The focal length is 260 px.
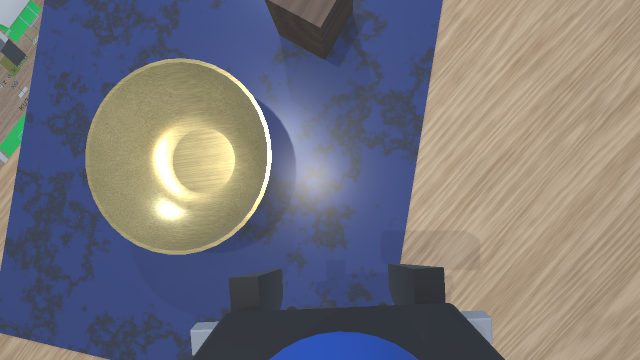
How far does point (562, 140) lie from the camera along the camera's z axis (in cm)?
22.0

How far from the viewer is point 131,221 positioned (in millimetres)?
215

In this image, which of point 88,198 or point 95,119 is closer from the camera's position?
point 95,119

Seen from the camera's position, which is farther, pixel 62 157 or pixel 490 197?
pixel 62 157

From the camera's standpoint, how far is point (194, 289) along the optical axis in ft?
0.802

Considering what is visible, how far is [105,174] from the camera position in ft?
0.712

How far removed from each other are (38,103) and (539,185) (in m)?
0.481

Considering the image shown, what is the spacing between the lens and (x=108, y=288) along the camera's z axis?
252 mm

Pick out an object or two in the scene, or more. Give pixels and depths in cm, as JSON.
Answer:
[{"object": "block", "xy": [311, 22], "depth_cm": 18.8}, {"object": "bowl", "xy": [178, 156], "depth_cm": 24.4}]

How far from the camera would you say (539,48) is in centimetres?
22.3

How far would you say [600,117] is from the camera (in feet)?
0.716

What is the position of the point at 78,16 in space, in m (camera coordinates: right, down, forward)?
(-0.242, -0.163, 0.259)

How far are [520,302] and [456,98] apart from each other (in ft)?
0.603

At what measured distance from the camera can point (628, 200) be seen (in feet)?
0.706

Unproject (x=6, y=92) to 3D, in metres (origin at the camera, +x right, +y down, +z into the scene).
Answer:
(-1.375, -0.384, 1.137)

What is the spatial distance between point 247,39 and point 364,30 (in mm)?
109

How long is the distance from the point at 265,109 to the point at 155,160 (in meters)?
0.113
